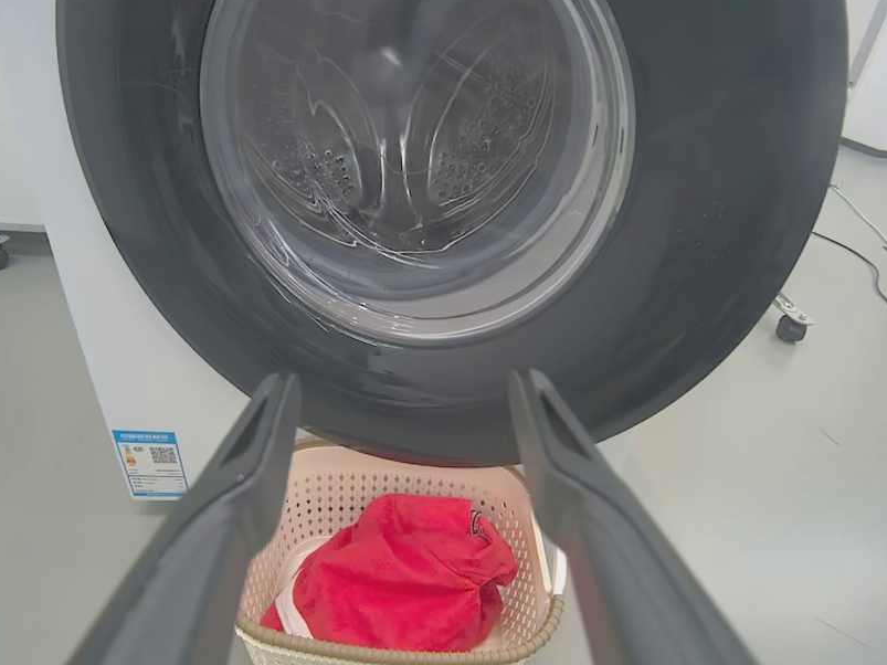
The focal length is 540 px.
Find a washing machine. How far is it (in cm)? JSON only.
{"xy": [431, 135], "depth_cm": 38.0}
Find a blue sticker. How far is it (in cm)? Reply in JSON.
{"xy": [151, 461], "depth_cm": 53.4}
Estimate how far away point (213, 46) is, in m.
0.32
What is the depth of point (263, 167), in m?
0.37
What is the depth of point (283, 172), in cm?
37.7
